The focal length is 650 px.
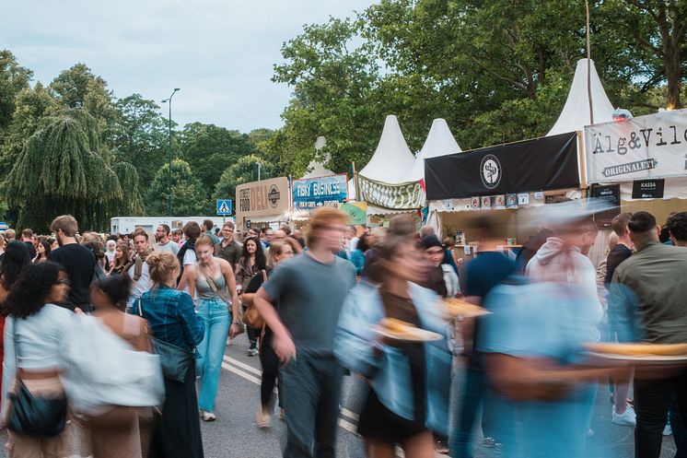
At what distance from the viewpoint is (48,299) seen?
149 inches

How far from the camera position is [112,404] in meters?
3.27

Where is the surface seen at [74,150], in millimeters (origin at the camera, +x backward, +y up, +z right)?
(-29609, 3554, -12230)

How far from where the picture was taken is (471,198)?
555 inches

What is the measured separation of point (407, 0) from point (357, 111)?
515 cm

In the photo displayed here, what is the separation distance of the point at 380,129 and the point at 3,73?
36.9 meters

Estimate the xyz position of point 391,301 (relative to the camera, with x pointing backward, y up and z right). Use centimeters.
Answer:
(-342, -38, 25)

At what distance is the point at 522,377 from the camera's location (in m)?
2.77

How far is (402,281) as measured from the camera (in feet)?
11.3

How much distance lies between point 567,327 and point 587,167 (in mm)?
9101

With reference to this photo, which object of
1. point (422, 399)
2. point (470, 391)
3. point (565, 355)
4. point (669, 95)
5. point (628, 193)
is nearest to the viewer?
point (565, 355)

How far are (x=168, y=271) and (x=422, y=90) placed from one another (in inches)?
863

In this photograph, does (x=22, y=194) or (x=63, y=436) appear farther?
(x=22, y=194)

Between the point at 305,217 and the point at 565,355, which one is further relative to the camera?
the point at 305,217

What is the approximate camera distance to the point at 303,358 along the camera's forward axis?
3994mm

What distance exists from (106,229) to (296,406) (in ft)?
98.8

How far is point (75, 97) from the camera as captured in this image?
63.2m

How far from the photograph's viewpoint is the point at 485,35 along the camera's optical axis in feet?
74.0

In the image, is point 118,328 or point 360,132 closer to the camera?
point 118,328

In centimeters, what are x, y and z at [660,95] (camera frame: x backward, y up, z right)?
(-3103, 635, 1510)

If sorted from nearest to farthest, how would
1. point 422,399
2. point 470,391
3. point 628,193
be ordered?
point 422,399 → point 470,391 → point 628,193

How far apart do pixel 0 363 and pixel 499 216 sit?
457 centimetres

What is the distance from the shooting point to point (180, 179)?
227ft
